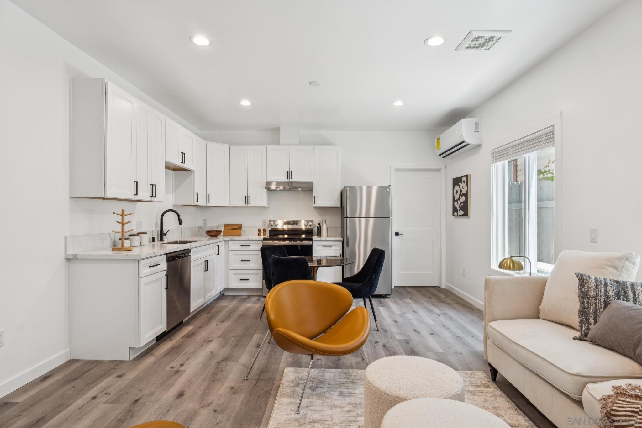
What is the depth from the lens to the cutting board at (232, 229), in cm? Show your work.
Opposite edges: (223, 230), (241, 229)
Physical span across the view ≈ 33.0 cm
Span in pixels = √((241 - 223)² + (230 - 229)²) = 18 px
Focal length ≈ 320 px
Distance from the camera = focal length × physical span / span in pixels = 320 × 33.0 / 18 = 586.7 cm
